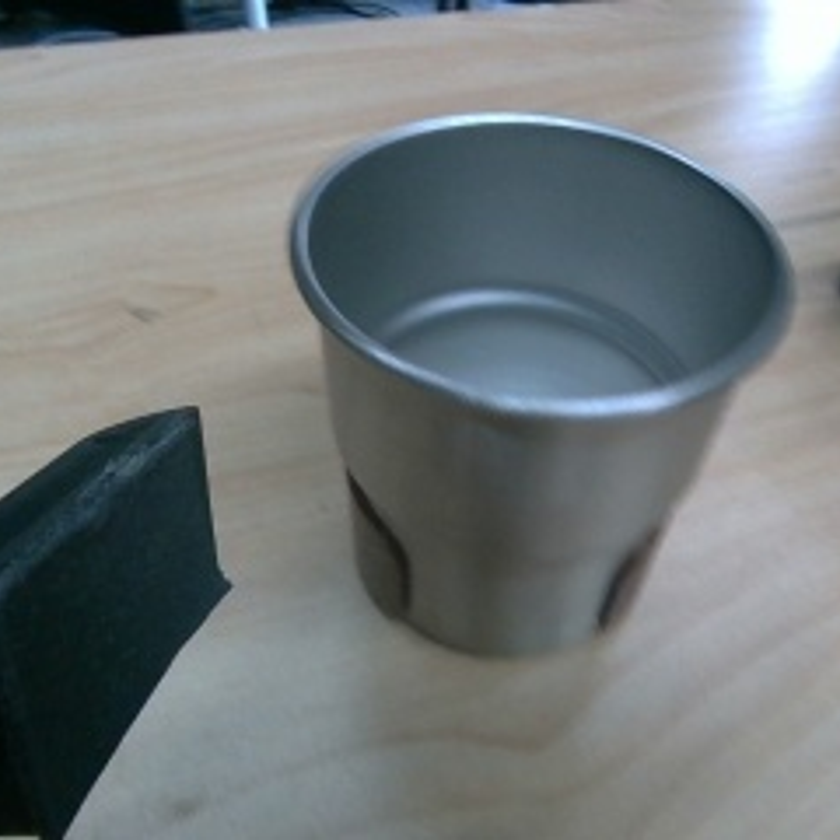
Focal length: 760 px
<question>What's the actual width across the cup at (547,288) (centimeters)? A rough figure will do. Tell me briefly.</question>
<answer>A gripper closing on the cup at (547,288) needs an opening of about 7 cm.</answer>
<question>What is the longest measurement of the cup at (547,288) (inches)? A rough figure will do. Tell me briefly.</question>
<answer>Along its longest axis, the cup at (547,288) measures 4 in.</answer>
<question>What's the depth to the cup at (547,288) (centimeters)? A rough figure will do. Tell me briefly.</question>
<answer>Looking through the camera, the cup at (547,288) is about 17 cm away.</answer>
